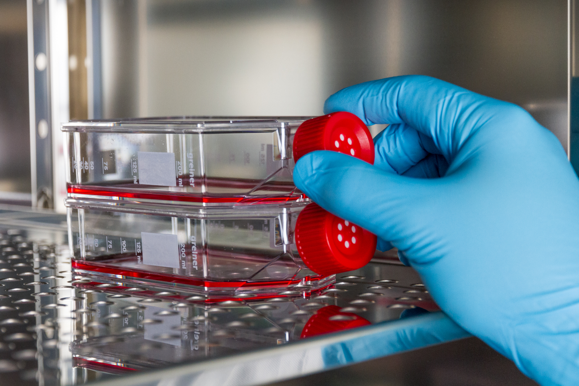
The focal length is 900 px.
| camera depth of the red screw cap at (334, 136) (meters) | 0.38 |
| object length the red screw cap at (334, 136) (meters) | 0.03 |
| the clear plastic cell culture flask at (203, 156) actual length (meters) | 0.14 |
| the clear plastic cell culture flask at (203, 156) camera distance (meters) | 0.41 |
